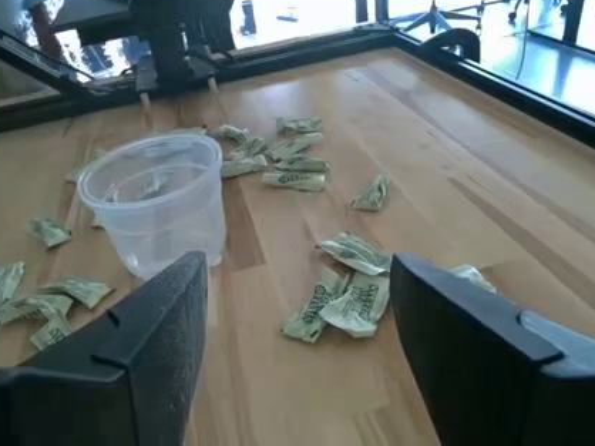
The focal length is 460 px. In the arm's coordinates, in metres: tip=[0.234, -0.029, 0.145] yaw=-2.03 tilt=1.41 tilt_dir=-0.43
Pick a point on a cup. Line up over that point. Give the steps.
Cup: pixel (154, 204)
Spot straight below the gripper: below the image
Offset right in the image ≈ -0.092 m
Offset up in the image ≈ 0.168 m
Image right, in the arm's axes = (cos(yaw), sin(yaw)) = (cos(-2.03), sin(-2.03)) = (-0.443, -0.896)
Image up, in the arm's axes = (-sin(yaw), cos(yaw)) = (0.896, -0.443)
Move = offset right · image right + offset up · image up = -0.092 · (-0.443, -0.896) + 0.168 · (0.896, -0.443) = (0.191, 0.008) m
New position = tip + move = (0.234, -0.029) + (0.191, 0.008) = (0.425, -0.021) m
Distance to move = √(0.191² + 0.008²) = 0.191 m
Lined up before moving (within 0.02 m)? 0.191 ≥ 0.02, so no
